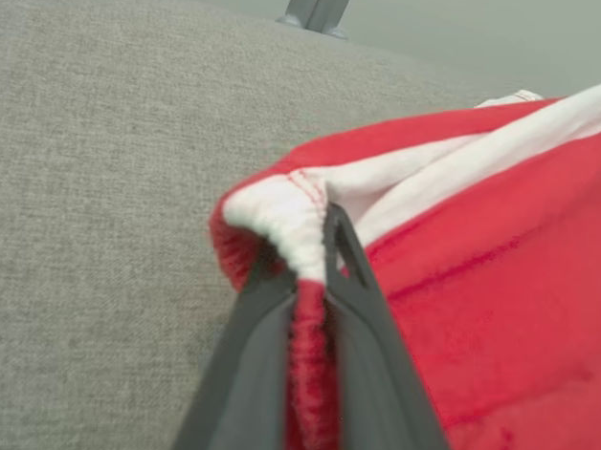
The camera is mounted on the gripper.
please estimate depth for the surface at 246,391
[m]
0.064m

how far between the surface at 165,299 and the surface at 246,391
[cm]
7.7cm

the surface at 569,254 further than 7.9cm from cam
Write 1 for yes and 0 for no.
1

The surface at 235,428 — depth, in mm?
60mm

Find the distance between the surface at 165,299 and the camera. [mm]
134mm

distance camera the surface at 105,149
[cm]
16.0cm

